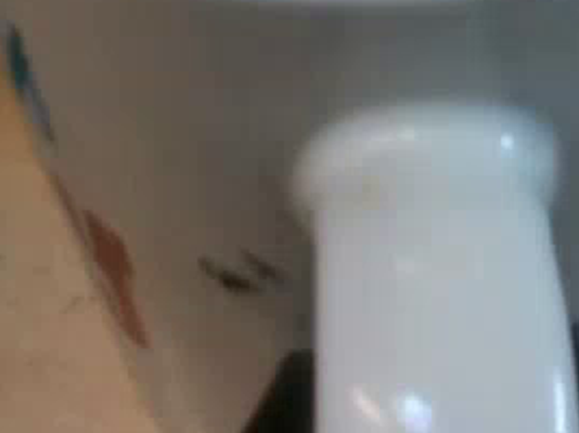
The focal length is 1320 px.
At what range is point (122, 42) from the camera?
9.7 cm

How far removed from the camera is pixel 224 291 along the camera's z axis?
119mm

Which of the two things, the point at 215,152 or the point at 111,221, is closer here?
the point at 215,152

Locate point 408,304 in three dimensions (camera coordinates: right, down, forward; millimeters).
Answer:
(8, 6, 84)

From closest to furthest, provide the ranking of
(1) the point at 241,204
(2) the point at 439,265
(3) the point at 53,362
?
(2) the point at 439,265
(1) the point at 241,204
(3) the point at 53,362

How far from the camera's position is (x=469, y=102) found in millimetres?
95

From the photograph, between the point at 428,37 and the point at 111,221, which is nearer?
the point at 428,37

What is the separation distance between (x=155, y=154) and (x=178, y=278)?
1.9 cm

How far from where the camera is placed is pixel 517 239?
0.292ft

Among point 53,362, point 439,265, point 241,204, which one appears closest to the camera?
point 439,265

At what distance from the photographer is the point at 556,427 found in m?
0.080

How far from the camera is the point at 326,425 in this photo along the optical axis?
8.1cm

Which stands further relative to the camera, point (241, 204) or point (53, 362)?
point (53, 362)

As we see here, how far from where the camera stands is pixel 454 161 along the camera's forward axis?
0.092 meters

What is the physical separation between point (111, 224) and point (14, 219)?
21.4 centimetres

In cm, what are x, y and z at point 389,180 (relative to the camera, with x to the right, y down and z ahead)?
(0.7, -0.2, 9.2)

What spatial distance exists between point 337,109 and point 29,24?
2.7cm

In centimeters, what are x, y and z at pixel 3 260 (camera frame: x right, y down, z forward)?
(-6.7, 1.0, 32.4)

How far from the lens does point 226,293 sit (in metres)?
0.120

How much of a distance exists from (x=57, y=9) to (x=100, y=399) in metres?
0.209

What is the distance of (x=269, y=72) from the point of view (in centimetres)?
9.3
